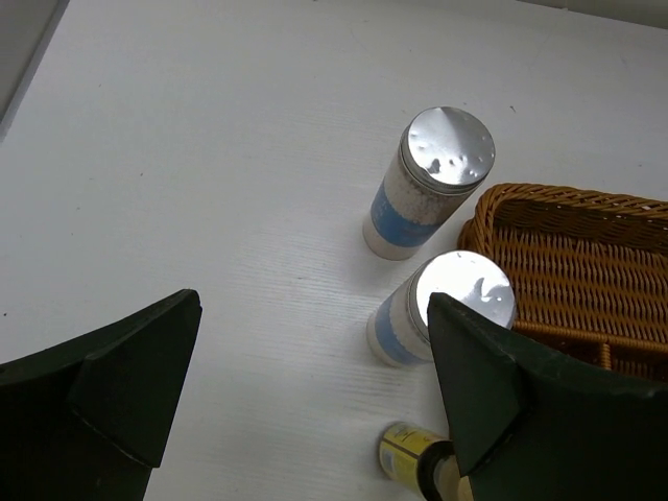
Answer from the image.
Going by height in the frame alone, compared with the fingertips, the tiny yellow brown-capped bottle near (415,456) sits lower.
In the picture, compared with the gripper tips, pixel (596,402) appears lower.
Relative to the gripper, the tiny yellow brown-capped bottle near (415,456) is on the right.
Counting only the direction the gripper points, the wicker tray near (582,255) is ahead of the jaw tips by 17.0 cm.
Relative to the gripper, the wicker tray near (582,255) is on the right.
